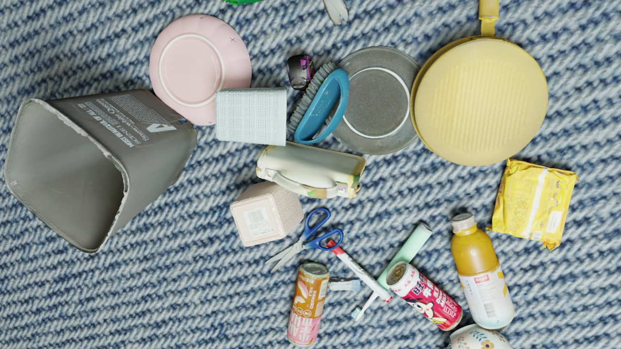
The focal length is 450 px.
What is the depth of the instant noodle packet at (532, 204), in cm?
69.8
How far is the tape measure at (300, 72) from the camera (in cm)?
72.4
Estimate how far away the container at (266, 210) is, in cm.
76.2
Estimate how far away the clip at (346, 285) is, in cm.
81.0
